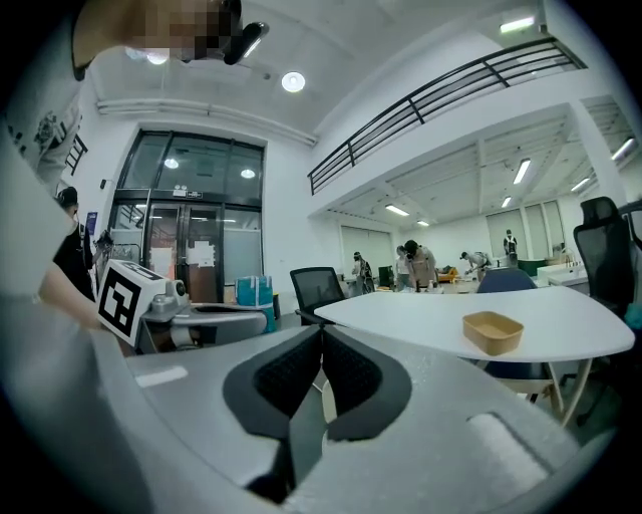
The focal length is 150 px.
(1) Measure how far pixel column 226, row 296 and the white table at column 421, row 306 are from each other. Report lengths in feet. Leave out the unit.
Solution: 9.3
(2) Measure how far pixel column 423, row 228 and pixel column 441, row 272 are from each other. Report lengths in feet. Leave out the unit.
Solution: 6.3
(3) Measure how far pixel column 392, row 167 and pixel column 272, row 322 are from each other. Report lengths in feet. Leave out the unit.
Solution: 9.9
